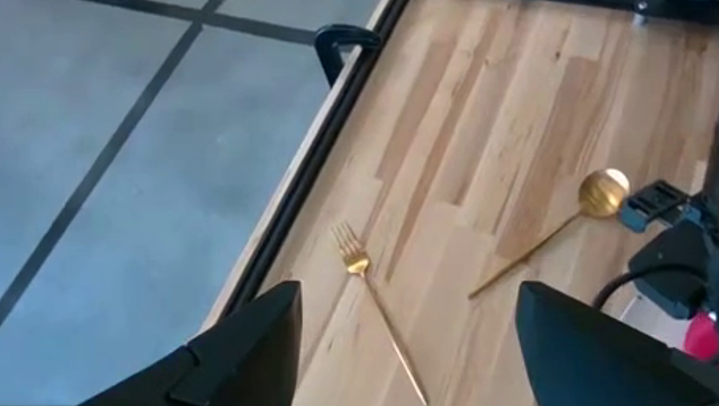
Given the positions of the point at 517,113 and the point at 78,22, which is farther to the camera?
the point at 78,22

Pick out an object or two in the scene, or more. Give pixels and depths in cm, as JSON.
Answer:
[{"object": "gold fork", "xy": [380, 314], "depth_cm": 55.7}]

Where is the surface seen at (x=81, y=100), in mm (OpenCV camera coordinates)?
(-1199, -440, 2248)

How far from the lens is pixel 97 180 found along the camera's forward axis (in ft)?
6.564

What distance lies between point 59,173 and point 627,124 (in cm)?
209.9

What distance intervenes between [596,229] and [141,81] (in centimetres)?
212.6

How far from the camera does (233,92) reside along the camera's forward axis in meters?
2.075

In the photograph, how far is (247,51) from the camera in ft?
7.149

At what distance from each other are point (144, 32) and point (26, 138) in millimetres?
691

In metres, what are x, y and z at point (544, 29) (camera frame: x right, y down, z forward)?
(0.251, -0.236, 0.696)

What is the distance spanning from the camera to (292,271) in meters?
0.607

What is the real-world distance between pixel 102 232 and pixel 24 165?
1.884ft

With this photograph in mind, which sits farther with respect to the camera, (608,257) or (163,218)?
(163,218)

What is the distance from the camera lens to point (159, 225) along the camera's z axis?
5.997ft

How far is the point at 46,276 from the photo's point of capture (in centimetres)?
182.4

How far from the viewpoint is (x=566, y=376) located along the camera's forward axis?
84 mm

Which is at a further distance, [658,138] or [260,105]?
[260,105]

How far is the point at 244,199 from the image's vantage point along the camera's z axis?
5.911ft
